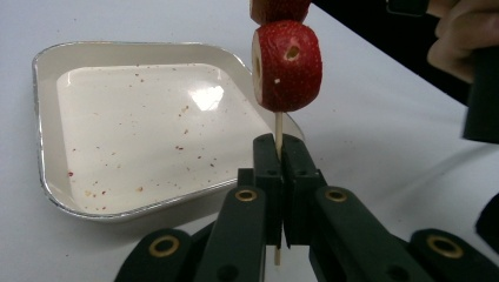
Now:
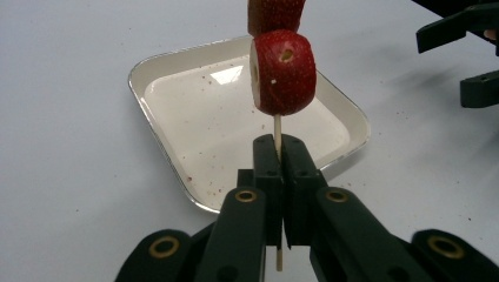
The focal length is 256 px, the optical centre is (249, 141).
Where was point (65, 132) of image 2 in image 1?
out of view
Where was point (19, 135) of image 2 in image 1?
out of view
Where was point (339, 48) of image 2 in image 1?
hidden
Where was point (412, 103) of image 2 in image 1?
[364, 136]
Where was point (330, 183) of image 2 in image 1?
hidden
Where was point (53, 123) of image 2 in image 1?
out of view
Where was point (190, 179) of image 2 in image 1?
[70, 177]
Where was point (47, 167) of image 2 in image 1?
out of view
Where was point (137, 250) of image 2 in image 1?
on the gripper
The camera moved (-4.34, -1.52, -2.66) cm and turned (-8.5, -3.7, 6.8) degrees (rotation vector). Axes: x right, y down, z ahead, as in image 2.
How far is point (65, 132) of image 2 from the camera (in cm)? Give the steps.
In image 1: out of view, so can't triangulate
Depth by eye ≈ 17.5 cm
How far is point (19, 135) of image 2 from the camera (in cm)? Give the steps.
In image 1: out of view, so can't triangulate
Depth by eye ≈ 16.9 cm
